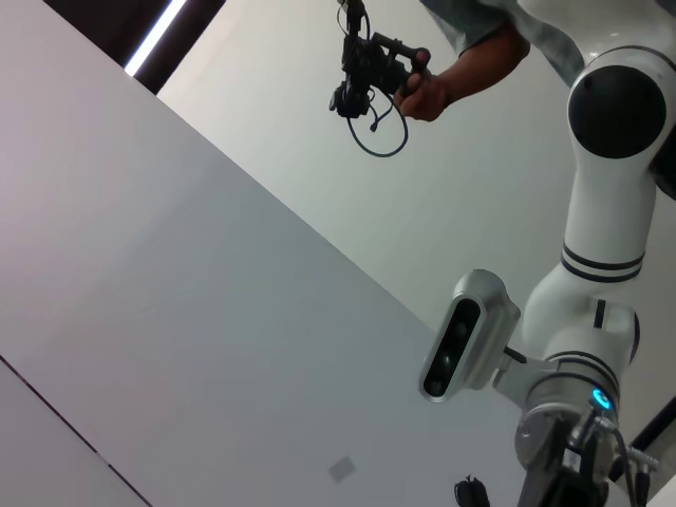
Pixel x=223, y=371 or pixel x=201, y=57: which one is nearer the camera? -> Pixel x=223, y=371.
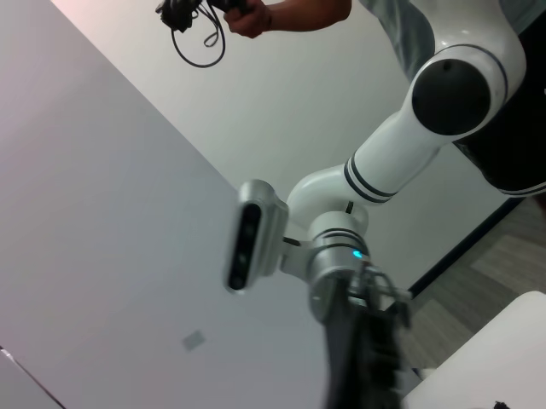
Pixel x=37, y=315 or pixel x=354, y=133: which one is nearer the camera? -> Pixel x=37, y=315.
